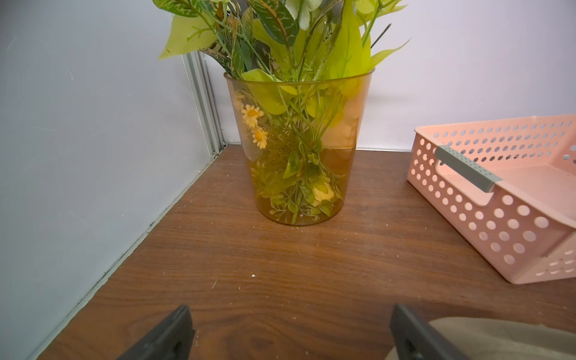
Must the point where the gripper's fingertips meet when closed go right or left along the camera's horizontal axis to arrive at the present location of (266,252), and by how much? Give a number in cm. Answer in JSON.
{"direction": "left", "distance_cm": 2.7}

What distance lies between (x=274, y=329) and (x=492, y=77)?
52.2cm

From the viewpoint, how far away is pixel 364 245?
251 mm

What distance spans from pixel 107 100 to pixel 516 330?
19.34 inches

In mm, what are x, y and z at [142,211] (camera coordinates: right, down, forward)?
(-223, 23, 308)

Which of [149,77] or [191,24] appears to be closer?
[191,24]

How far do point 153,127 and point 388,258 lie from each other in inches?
15.40

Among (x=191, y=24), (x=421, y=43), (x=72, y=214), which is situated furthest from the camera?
(x=421, y=43)

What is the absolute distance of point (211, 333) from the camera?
18.2 cm

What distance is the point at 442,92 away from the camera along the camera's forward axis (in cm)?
38.8

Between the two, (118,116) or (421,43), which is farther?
(421,43)

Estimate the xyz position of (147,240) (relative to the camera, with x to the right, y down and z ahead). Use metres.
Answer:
(-0.194, 0.057, 0.278)

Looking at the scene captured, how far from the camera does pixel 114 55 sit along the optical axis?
26.7 cm

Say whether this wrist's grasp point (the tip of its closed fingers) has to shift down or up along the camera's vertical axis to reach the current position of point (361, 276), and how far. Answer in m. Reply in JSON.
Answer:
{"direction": "down", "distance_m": 0.031}

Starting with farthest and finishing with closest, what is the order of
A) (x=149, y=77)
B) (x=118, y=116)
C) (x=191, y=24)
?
(x=149, y=77) > (x=118, y=116) > (x=191, y=24)

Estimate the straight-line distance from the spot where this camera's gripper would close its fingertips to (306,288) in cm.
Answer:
12.5

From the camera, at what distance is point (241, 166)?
426 millimetres

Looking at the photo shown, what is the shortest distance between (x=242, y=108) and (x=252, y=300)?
7.21 inches

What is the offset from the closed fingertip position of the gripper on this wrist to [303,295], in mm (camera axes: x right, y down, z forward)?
(16, 45, 112)

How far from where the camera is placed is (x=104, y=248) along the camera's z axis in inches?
10.13

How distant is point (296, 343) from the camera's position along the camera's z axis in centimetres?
17.4

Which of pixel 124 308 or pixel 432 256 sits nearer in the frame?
pixel 124 308

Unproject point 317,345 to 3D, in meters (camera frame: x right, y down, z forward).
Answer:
(0.025, 0.119, 0.173)

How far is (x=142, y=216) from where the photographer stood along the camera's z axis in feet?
1.013

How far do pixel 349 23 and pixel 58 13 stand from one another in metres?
0.295

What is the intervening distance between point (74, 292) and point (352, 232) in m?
0.333

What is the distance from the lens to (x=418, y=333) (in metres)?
0.078
